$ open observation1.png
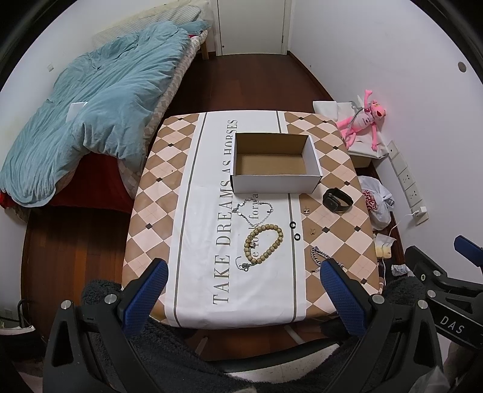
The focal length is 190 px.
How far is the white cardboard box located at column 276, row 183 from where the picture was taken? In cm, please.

36.7

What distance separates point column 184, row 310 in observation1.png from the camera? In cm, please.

30.0

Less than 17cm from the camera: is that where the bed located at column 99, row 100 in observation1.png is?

No.

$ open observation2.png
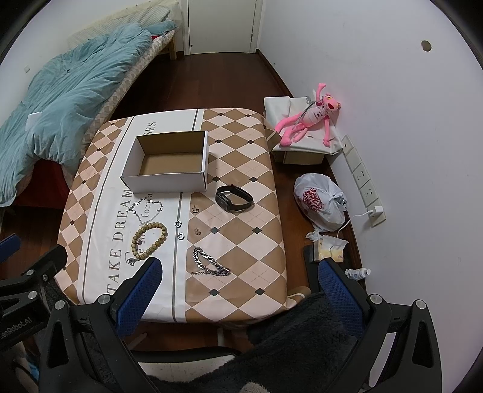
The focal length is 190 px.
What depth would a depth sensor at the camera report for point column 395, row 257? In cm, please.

49.7

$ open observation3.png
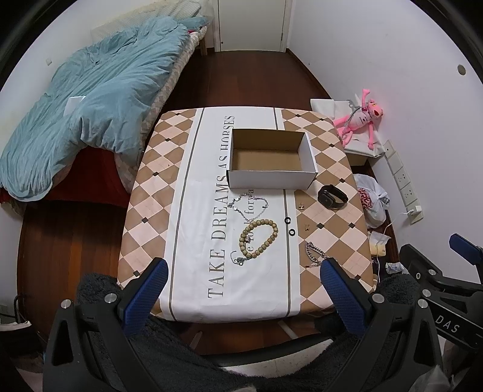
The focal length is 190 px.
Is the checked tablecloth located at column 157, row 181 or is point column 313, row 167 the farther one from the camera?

checked tablecloth located at column 157, row 181

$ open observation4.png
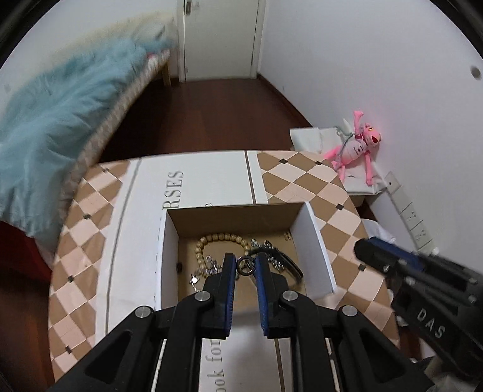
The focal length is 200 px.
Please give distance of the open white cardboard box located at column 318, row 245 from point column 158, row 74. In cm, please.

239.0

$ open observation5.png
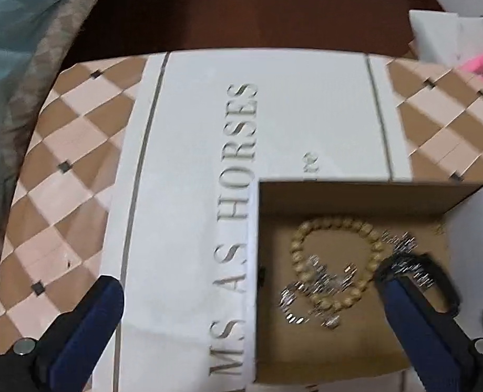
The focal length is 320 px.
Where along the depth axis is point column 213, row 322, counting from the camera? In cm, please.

23.1

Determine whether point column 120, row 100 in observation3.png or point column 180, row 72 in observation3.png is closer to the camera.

point column 120, row 100 in observation3.png

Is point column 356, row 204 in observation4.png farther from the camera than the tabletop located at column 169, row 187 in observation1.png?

Yes.

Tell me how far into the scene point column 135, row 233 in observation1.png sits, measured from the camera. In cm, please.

36.8

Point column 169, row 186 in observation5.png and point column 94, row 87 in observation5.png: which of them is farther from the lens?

point column 94, row 87 in observation5.png

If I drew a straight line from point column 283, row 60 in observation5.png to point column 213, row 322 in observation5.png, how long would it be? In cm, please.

26.9

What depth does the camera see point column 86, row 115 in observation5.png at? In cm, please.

30.8

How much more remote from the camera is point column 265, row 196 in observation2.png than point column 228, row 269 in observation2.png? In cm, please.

7.3

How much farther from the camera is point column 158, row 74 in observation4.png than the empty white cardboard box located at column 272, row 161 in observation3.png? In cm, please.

134.1

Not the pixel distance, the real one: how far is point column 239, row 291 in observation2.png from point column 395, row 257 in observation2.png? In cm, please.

62.1

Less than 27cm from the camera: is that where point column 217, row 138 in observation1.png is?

No.

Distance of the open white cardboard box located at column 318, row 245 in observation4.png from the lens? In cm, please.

20.6

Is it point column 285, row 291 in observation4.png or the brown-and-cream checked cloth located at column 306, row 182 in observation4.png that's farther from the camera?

brown-and-cream checked cloth located at column 306, row 182 in observation4.png

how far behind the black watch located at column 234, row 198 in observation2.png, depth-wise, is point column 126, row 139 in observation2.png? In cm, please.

6.2

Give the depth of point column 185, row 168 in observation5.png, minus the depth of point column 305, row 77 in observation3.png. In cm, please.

-122.2

